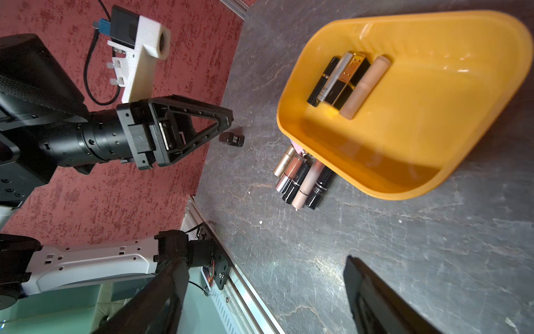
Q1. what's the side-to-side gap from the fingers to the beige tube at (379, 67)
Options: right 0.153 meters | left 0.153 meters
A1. right 0.153 meters

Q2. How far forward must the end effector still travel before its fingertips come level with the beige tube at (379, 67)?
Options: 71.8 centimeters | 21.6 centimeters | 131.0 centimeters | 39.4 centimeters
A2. 21.6 centimeters

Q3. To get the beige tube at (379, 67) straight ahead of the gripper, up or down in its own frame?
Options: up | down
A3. up

